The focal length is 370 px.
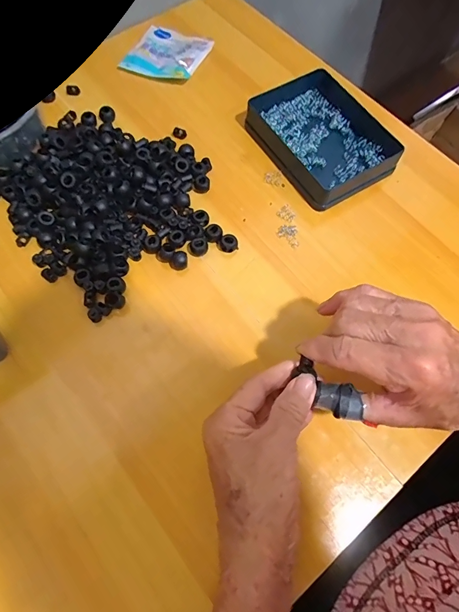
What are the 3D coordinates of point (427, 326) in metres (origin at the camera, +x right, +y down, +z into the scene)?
(0.118, 0.012, 0.219)

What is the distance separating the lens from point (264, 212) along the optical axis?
38.7 cm

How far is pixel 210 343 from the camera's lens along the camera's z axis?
0.330m

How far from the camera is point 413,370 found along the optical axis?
20.8cm

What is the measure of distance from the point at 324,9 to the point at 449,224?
2.044 feet

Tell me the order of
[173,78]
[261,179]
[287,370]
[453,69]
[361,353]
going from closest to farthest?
[361,353]
[287,370]
[261,179]
[173,78]
[453,69]

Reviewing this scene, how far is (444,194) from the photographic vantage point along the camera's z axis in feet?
1.317

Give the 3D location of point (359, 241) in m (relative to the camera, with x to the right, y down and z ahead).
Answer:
(0.133, -0.066, 0.376)

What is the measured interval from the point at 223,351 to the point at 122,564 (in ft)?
0.572

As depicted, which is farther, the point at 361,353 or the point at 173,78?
the point at 173,78

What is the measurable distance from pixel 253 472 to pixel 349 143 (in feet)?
1.197

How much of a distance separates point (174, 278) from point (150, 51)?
0.326 metres

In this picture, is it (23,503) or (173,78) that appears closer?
(23,503)

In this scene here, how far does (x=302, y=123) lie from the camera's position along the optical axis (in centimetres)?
42.4

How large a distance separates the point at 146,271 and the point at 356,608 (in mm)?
319

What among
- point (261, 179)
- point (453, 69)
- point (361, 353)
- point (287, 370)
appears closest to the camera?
point (361, 353)

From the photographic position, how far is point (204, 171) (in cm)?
39.5

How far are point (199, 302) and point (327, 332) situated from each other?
135 mm

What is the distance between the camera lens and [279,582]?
0.208m

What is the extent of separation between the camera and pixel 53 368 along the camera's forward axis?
1.058ft

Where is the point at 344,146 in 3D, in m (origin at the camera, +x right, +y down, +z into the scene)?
(0.130, -0.180, 0.416)

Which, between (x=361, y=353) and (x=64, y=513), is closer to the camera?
(x=361, y=353)

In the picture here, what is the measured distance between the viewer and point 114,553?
0.268m
